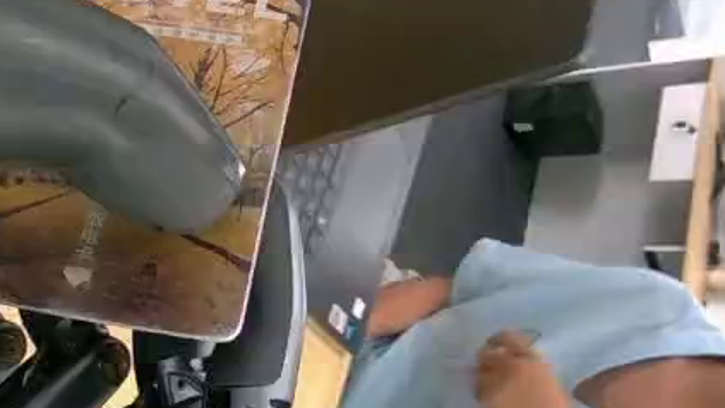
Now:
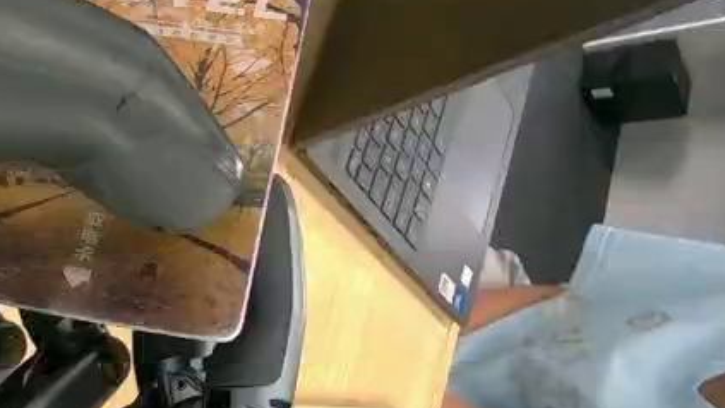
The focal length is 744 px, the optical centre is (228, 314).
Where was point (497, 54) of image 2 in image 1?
[363, 113]
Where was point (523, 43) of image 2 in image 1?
[384, 106]
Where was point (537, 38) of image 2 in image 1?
[396, 103]
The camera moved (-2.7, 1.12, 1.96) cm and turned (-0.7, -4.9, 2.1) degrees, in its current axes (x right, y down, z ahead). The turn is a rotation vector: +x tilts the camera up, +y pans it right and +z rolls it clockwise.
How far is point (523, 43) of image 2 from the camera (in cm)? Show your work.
Match in image 1: (384, 106)
Lens distortion: small
Without the rotation = (384, 106) rotated by (0.7, 4.9, -2.1) degrees = (444, 85)
Disparity in x = 444 - 523 = -79 px
Pixels from centre = 444 - 228 = 216 px
Depth = (focal length * move right - pixels from centre * move ahead) / disparity = (744 * (-2.7) - 216 * 1.96) / (-79) = (-2008.8 - 423.36) / (-79) = -2432.16 / (-79) = 30.8 cm
